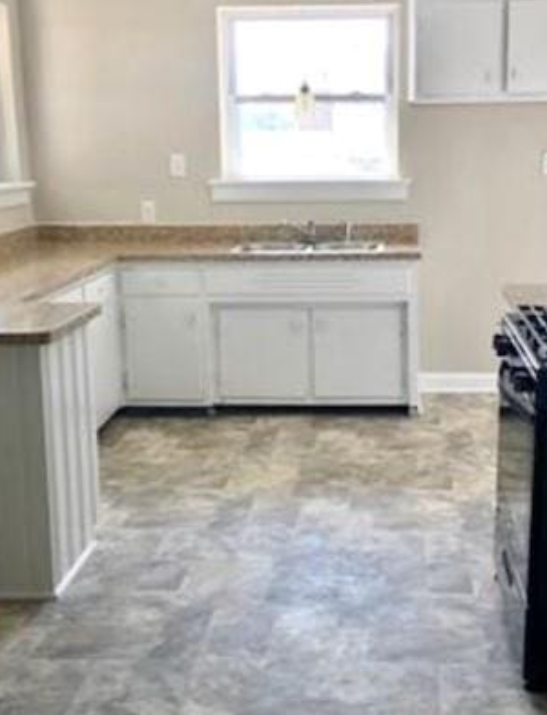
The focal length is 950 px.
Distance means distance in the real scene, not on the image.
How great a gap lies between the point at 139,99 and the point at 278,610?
3.26 m

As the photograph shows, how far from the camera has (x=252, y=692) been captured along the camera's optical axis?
2.51 meters

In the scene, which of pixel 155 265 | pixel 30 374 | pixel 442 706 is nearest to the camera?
pixel 442 706

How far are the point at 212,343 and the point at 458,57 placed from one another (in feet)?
6.51

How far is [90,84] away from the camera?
206 inches

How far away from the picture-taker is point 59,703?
8.19 feet

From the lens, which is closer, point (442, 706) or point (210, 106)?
point (442, 706)

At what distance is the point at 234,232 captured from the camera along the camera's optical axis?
5282 mm

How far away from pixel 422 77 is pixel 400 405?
174cm

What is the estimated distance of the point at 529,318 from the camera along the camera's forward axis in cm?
278

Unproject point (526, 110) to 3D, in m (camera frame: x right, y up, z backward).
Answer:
(1.35, 1.32, -4.95)

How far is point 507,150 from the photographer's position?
5.02 metres

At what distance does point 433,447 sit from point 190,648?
6.46 ft

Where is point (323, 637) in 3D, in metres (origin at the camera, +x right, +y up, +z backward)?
(0.15, -0.81, -2.77)

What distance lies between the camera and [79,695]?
8.29 ft

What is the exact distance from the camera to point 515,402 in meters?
2.57

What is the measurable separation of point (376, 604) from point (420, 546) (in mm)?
461

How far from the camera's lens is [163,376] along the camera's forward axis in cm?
497

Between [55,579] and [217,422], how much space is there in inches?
74.8

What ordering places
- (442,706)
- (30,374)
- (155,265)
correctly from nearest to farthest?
(442,706) < (30,374) < (155,265)

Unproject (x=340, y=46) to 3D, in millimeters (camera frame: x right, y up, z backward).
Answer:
(363, 1699, -5105)

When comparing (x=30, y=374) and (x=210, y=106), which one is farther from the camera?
(x=210, y=106)

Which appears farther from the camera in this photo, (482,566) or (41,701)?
(482,566)
